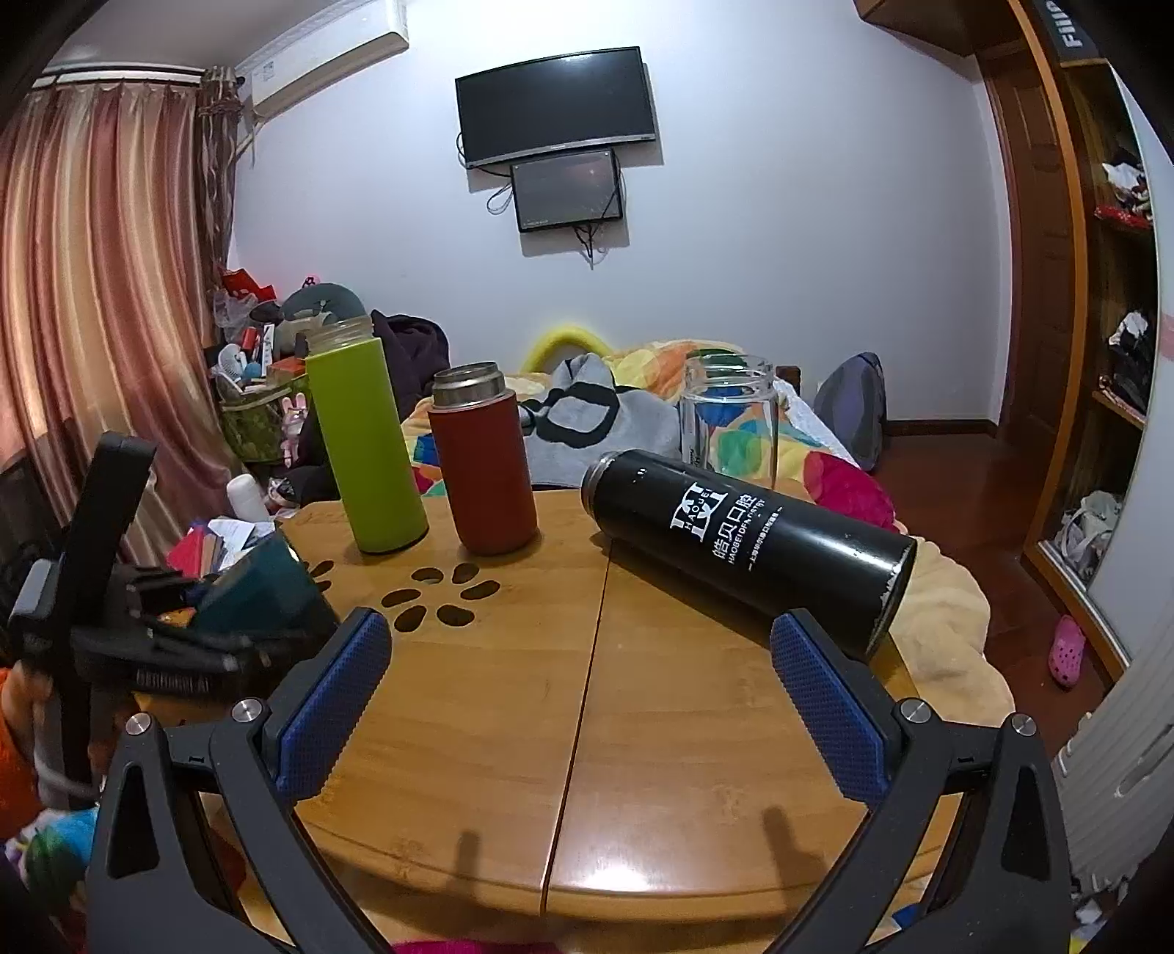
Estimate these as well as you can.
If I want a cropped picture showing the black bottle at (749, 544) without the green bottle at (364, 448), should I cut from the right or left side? left
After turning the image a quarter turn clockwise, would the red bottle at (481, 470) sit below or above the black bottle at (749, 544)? above
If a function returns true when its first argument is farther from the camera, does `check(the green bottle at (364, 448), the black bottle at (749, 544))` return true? yes
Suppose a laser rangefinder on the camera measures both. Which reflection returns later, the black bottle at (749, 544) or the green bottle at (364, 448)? the green bottle
